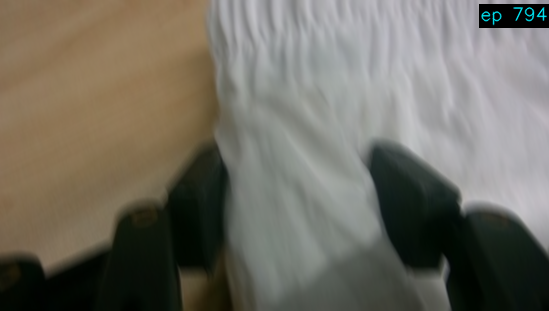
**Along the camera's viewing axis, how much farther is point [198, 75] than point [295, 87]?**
0.8 inches

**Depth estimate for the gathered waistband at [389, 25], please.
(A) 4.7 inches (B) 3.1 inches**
A

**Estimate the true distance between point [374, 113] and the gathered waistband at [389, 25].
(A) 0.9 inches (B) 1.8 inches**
B

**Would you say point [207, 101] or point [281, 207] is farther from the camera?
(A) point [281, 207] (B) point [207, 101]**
B

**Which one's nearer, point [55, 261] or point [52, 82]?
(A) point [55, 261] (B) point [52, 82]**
A

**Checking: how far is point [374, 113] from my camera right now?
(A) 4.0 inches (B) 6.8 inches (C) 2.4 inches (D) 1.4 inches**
A

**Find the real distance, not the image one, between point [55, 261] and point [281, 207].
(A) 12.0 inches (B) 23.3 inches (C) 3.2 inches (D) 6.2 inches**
C

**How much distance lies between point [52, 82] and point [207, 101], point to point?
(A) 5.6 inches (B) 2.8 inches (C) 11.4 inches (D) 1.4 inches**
B

